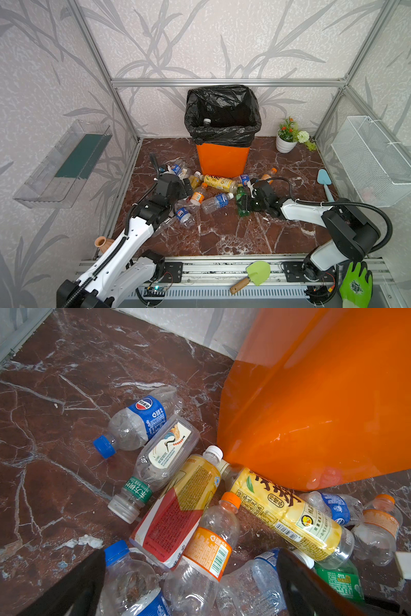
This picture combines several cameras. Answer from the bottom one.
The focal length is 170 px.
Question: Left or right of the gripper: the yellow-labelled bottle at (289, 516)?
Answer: right

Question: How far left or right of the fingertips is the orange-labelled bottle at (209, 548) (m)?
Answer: right by 0.025 m

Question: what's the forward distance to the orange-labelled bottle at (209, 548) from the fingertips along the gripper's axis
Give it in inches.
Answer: about 3.5 in

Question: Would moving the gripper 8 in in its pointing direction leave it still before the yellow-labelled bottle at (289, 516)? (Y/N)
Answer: N

